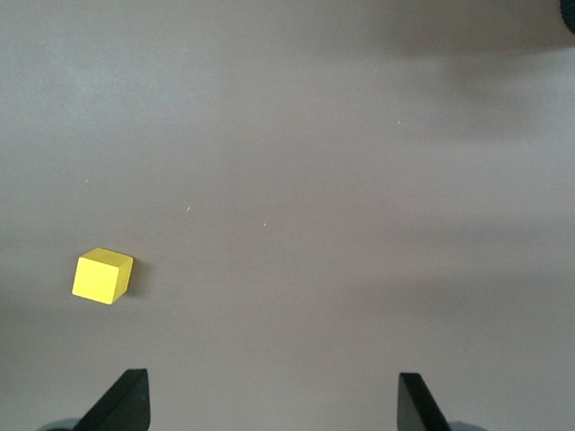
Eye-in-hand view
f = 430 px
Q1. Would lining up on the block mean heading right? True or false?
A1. false

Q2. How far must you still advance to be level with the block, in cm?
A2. approx. 34.2 centimeters

